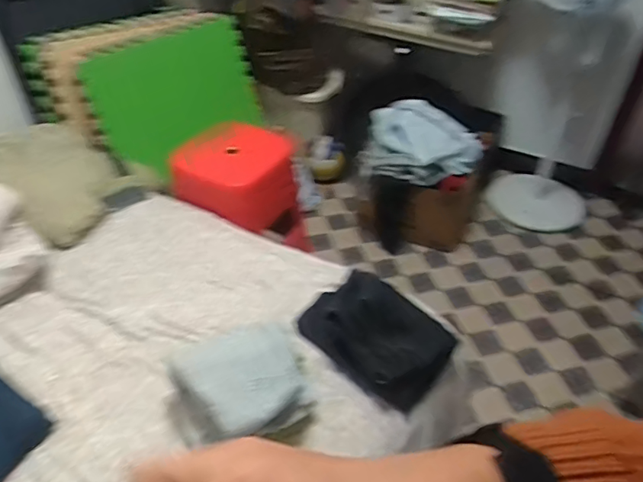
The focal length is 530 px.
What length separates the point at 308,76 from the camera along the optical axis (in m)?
2.059

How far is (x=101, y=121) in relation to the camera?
1690 mm

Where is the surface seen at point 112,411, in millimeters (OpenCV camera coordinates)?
(-408, 333, 1026)

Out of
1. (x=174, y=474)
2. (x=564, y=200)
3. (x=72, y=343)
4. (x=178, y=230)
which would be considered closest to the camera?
(x=174, y=474)

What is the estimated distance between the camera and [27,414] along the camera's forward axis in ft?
3.271

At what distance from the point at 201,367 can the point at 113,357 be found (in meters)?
0.307

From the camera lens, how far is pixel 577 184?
6.946ft

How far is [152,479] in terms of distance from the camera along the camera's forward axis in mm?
224

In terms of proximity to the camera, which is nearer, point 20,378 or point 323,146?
point 20,378

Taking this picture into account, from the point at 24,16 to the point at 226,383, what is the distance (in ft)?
4.280

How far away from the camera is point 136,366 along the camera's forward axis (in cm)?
109.0

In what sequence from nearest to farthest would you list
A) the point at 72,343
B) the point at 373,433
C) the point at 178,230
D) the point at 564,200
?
the point at 373,433, the point at 72,343, the point at 178,230, the point at 564,200

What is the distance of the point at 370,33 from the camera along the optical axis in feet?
6.493

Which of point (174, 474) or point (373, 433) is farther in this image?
point (373, 433)

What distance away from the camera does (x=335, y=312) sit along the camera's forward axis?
1019mm

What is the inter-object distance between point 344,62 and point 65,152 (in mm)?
1099

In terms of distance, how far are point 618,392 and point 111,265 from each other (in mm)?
1406

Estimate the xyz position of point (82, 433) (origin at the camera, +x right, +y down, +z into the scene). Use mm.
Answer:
(-453, 365, 996)

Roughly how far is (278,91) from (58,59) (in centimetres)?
82.8

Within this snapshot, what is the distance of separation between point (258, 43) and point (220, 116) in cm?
39.8

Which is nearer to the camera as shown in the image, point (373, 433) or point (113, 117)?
point (373, 433)

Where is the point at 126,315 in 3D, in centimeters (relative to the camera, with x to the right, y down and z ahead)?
(-44.6, 17.0, 120.2)

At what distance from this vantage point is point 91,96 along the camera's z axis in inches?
64.84
